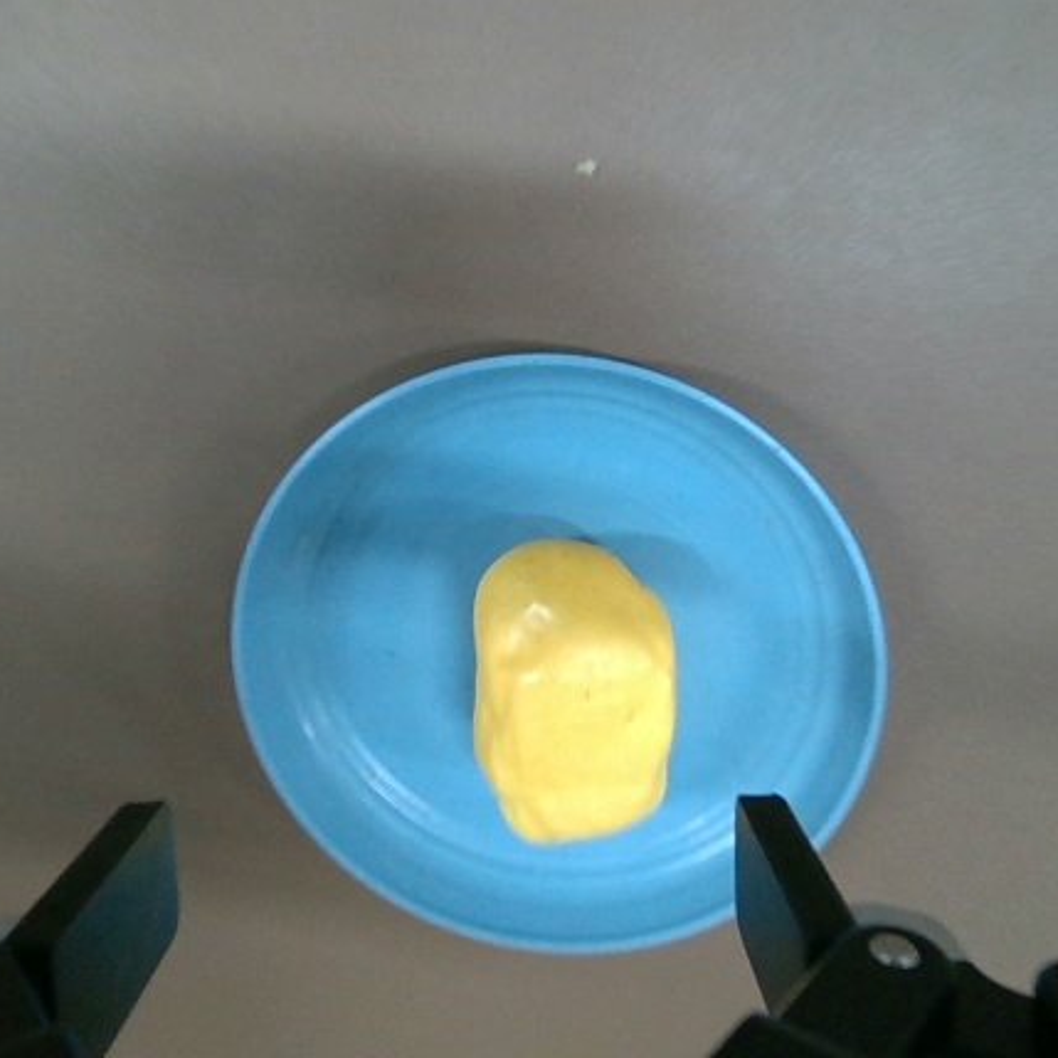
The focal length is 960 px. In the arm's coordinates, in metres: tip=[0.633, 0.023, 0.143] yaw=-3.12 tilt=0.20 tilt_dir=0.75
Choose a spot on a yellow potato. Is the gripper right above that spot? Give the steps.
Yellow potato: at (575, 662)
Spot straight below the gripper: (539, 573)
Error right in the image ≈ 0.013 m
Error up in the image ≈ -0.019 m
Image right, in the arm's axes = (cos(yaw), sin(yaw)) = (cos(-3.12), sin(-3.12)) = (-1.000, -0.022)
Image up, in the arm's axes = (-sin(yaw), cos(yaw)) = (0.022, -1.000)
Move = error right · image right + error up · image up = 0.013 · (-1.000, -0.022) + (-0.019) · (0.022, -1.000) = (-0.013, 0.019) m
New position = tip + move = (0.633, 0.023) + (-0.013, 0.019) = (0.620, 0.042) m
Distance to move = √((-0.013)² + 0.019²) = 0.023 m
Lined up (within 0.02 m)? 0.023 ≥ 0.02, so no
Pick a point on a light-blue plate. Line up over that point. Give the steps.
Light-blue plate: at (489, 455)
Spot straight below the gripper: (539, 573)
Error right in the image ≈ -0.019 m
Error up in the image ≈ 0.028 m
Image right, in the arm's axes = (cos(yaw), sin(yaw)) = (cos(-3.12), sin(-3.12)) = (-1.000, -0.022)
Image up, in the arm's axes = (-sin(yaw), cos(yaw)) = (0.022, -1.000)
Move = error right · image right + error up · image up = -0.019 · (-1.000, -0.022) + 0.028 · (0.022, -1.000) = (0.020, -0.028) m
New position = tip + move = (0.633, 0.023) + (0.020, -0.028) = (0.653, -0.005) m
Distance to move = √(0.020² + (-0.028)²) = 0.034 m
Lined up to begin with (within 0.02 m)? 0.034 ≥ 0.02, so no
